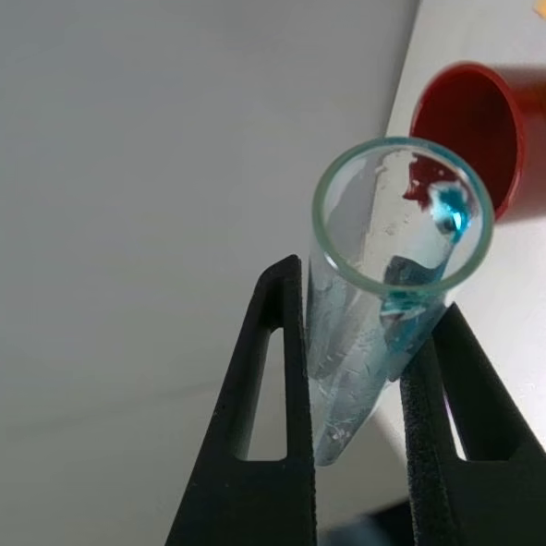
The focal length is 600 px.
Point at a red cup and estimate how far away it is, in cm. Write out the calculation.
Position in the image: (541, 140)
Edges: (517, 220), (529, 69)
Size in pixels = √((529 - 517)² + (220 - 69)²) = 151 px
Real size ≈ 7.2 cm
Depth = focal length · real size / size in pixels = 600 · 7.2 / 151 = 28.6 cm
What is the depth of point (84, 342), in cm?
50.8
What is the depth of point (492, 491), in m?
0.08
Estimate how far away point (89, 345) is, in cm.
51.3
